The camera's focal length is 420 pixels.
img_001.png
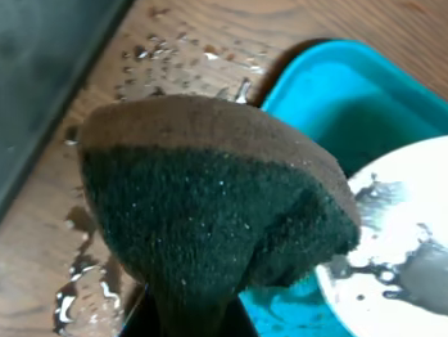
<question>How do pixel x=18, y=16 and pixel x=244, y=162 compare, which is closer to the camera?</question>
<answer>Pixel x=244, y=162</answer>
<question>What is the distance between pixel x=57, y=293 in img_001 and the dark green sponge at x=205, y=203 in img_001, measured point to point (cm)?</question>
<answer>Approximately 28.5 centimetres</answer>
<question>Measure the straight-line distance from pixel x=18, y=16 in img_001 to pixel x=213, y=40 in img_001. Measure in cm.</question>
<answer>Approximately 12.7 centimetres</answer>
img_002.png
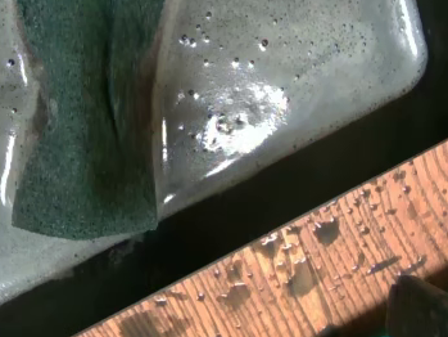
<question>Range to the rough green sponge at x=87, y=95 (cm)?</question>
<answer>Approximately 12.7 centimetres</answer>
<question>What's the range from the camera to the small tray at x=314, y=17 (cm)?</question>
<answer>Approximately 16.9 centimetres</answer>
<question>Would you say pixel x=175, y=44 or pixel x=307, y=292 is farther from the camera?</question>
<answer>Pixel x=307, y=292</answer>
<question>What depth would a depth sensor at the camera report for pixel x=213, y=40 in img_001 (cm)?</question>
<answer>Approximately 28.4 centimetres</answer>
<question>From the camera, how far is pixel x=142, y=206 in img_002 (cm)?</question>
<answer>Approximately 15.2 centimetres</answer>
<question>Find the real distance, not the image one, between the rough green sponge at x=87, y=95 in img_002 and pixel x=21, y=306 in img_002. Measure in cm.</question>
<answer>Approximately 9.4 centimetres</answer>
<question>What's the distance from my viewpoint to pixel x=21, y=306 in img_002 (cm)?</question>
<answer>Approximately 16.3 centimetres</answer>
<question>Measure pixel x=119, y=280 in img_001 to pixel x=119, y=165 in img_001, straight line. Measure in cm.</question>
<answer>Approximately 27.1 centimetres</answer>
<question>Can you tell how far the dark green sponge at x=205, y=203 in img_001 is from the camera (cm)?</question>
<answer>Approximately 6.4 centimetres</answer>
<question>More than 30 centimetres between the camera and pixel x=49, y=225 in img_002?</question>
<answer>Nope</answer>
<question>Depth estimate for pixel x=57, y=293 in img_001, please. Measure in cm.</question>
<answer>Approximately 30.7 centimetres</answer>
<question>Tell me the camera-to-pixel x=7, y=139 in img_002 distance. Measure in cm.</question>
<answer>Approximately 15.1 centimetres</answer>
